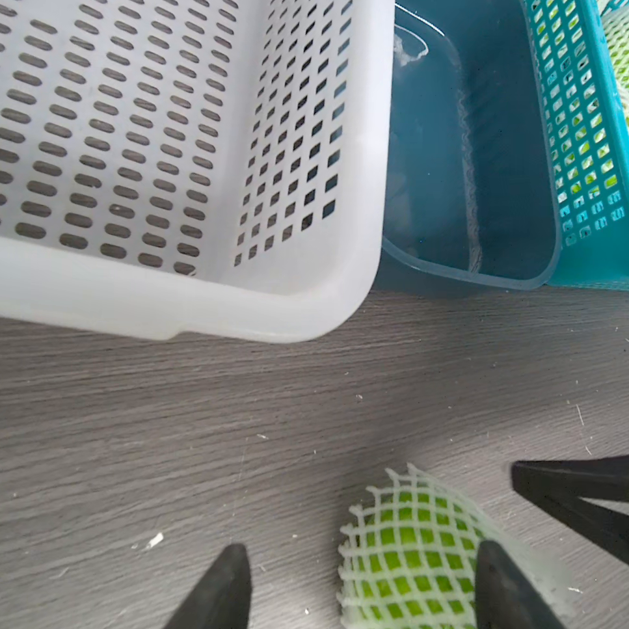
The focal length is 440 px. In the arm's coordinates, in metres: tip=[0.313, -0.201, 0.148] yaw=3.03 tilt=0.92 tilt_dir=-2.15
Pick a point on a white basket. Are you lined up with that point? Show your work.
White basket: pixel (80, 136)
Going straight down, the gripper lands at: (212, 519)
Gap right in the image ≈ -0.078 m
Gap up in the image ≈ 0.161 m
Image right, in the arm's axes = (cos(yaw), sin(yaw)) = (cos(3.03), sin(3.03)) = (-0.994, 0.111)
Image up, in the arm's axes = (-sin(yaw), cos(yaw)) = (-0.111, -0.994)
Move = gap right * image right + gap up * image up = -0.078 * (-0.994, 0.111) + 0.161 * (-0.111, -0.994) = (0.060, -0.169) m
New position = tip + move = (0.313, -0.201) + (0.060, -0.169) = (0.373, -0.370) m
Distance to move = sqrt(0.060^2 + (-0.169)^2) = 0.179 m
Lined up (within 0.02 m)? 0.179 >= 0.02, so no
